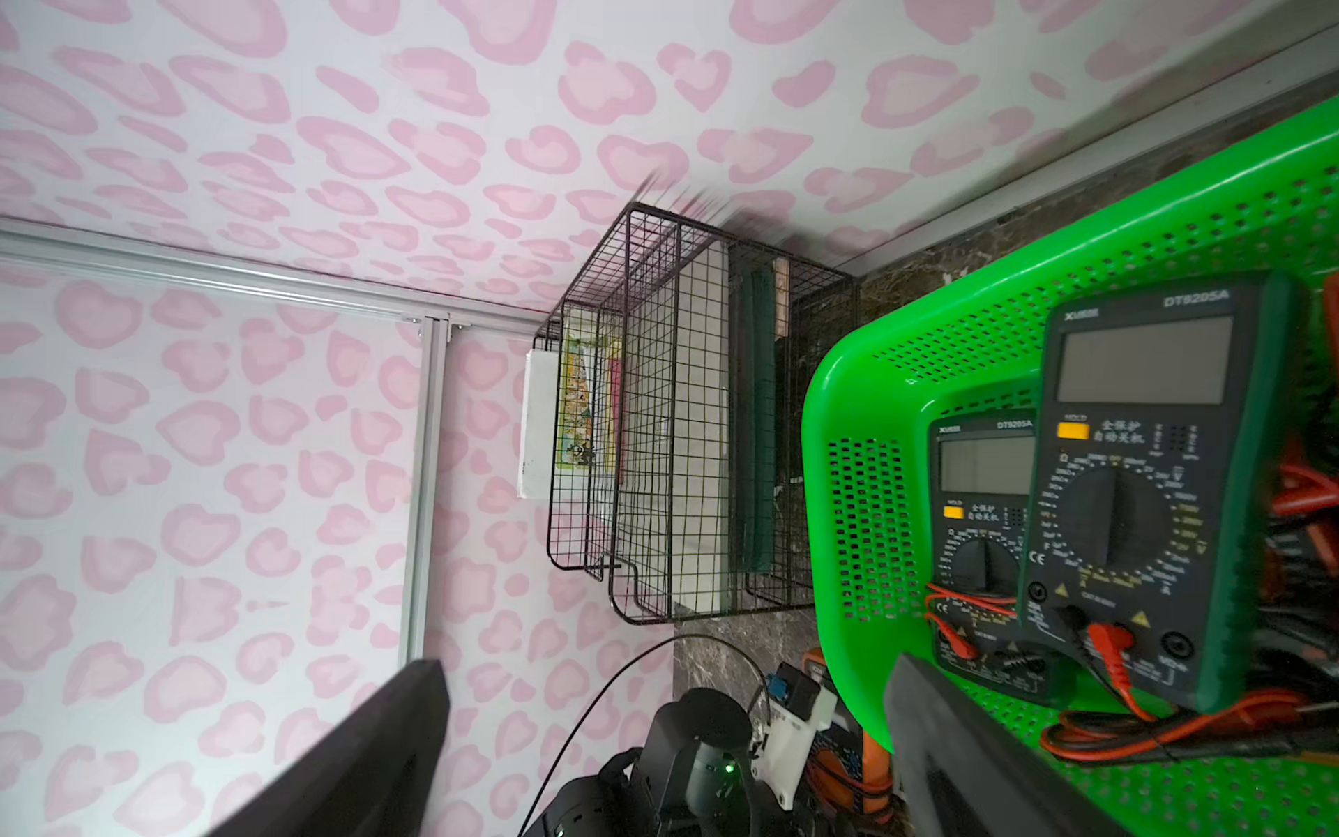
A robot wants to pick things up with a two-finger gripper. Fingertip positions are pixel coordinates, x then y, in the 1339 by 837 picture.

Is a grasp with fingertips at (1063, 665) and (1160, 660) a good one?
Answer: Yes

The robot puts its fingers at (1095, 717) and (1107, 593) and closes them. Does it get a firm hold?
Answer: No

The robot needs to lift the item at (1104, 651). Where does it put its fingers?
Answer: [[1054, 658], [1160, 648]]

